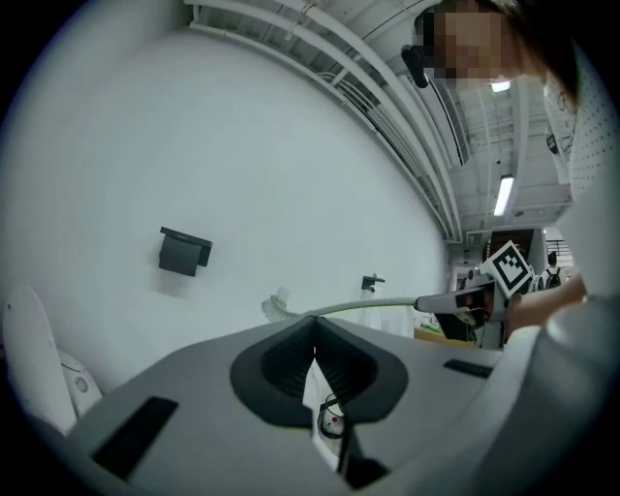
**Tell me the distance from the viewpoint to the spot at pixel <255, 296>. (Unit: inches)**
about 23.3 in

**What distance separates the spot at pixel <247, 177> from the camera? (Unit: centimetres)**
about 59.2 cm

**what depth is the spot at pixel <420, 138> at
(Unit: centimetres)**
about 113.5 cm

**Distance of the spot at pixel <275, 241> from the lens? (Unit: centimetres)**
about 66.1 cm

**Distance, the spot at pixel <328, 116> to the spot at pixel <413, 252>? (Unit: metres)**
about 1.753 m

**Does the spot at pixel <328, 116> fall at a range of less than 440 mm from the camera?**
nope

